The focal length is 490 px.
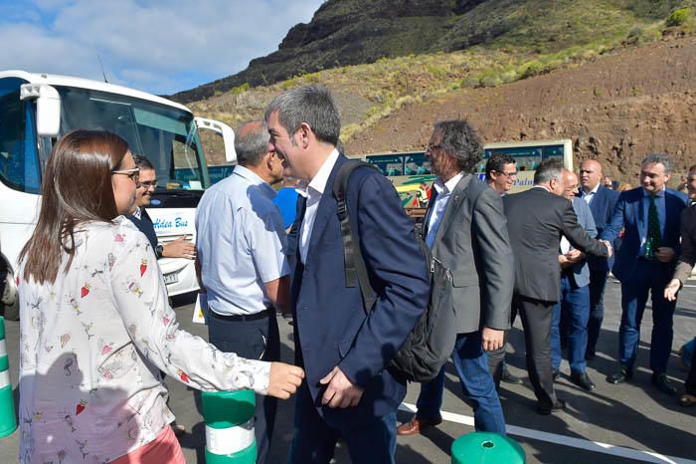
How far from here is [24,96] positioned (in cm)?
574

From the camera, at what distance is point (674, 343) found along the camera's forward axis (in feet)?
18.9

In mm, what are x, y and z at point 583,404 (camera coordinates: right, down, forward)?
(2003, 1469, 4164)

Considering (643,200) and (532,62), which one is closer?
(643,200)

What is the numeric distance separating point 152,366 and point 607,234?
4619 mm

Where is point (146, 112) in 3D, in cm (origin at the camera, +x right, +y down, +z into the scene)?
(-294, -175, 714)

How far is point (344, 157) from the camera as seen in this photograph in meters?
2.00

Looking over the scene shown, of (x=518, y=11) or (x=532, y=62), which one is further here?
(x=518, y=11)

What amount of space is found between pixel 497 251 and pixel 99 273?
217cm

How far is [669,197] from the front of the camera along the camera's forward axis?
14.6 feet

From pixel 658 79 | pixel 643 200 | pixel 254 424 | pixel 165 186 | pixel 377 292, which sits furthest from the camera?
pixel 658 79

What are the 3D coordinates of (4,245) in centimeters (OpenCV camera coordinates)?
(-429, 17, 610)

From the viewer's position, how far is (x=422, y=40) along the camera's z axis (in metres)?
75.8

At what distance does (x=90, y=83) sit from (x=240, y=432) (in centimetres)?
615

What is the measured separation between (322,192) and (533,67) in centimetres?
3721

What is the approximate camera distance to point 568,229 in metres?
3.81

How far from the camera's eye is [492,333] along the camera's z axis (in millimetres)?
2891

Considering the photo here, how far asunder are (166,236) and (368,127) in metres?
32.1

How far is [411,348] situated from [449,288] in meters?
0.30

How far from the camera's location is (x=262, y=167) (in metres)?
2.71

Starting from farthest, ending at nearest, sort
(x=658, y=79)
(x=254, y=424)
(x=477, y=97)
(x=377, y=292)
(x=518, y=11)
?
(x=518, y=11), (x=477, y=97), (x=658, y=79), (x=254, y=424), (x=377, y=292)

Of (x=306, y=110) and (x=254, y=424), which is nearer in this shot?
(x=306, y=110)

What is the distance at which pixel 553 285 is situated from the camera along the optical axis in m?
3.71
